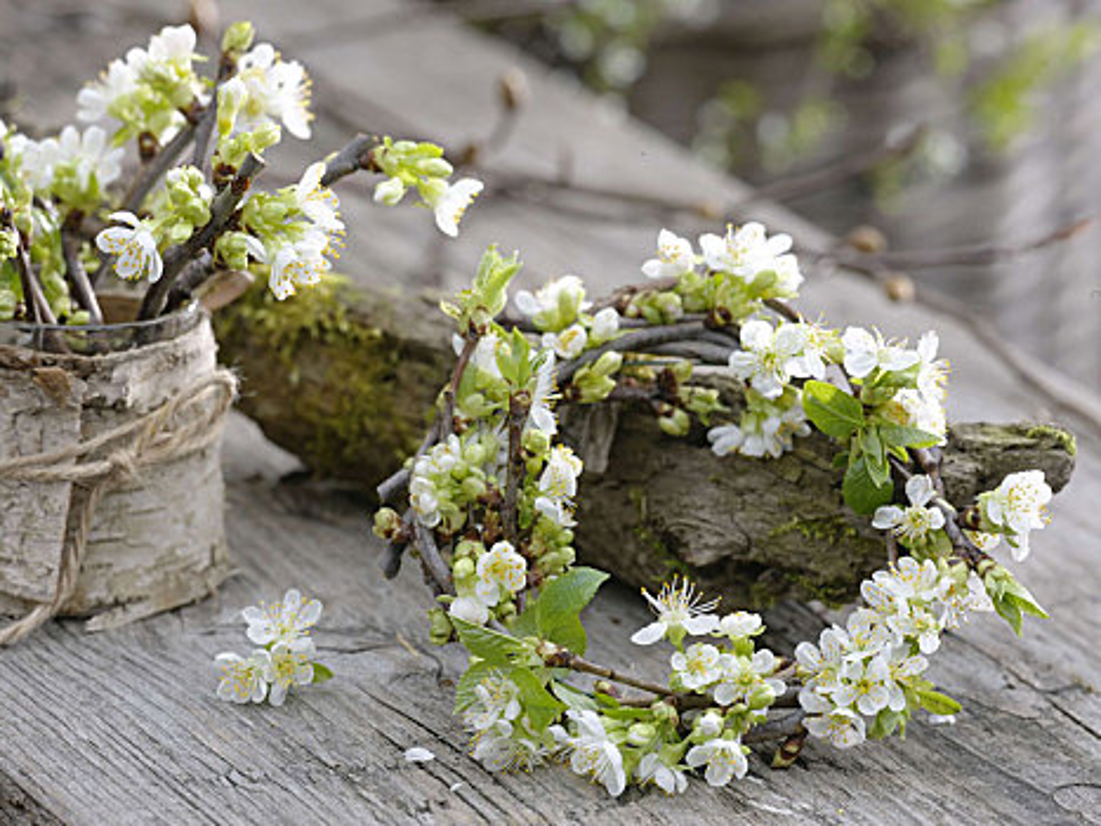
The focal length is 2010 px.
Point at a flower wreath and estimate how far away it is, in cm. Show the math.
Position in the image: (715, 659)
Edge pixels: (380, 494), (1026, 546)
Span in the image = sqrt((1026 - 380)^2 + (546 - 494)^2) = 648 px
Real span ≈ 19.8 cm
Depth = focal length * real span / span in the image = 2010 * 19.8 / 648 = 61.4 cm
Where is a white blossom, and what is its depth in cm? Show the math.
Position in the image: (74, 156)
Edge pixels: (24, 159), (121, 159)
Span in the image = 121 - 24 = 97 px
Real span ≈ 3.3 cm
Depth = focal length * real span / span in the image = 2010 * 3.3 / 97 = 68.4 cm
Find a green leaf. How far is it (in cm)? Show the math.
Position in the image: (562, 610)
Edge pixels: (536, 636), (595, 569)
Span in the image = sqrt((595 - 536)^2 + (636 - 569)^2) = 89 px
Real span ≈ 2.6 cm
Depth = focal length * real span / span in the image = 2010 * 2.6 / 89 = 58.7 cm
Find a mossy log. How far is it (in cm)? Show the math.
Position in the image: (635, 468)
Edge pixels: (225, 355), (1059, 482)
Span in the image = sqrt((1059 - 225)^2 + (482 - 355)^2) = 844 px
Real span ≈ 29.6 cm
Depth = focal length * real span / span in the image = 2010 * 29.6 / 844 = 70.5 cm
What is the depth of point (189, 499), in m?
0.685
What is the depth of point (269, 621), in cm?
63.6
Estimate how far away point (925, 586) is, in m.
0.599
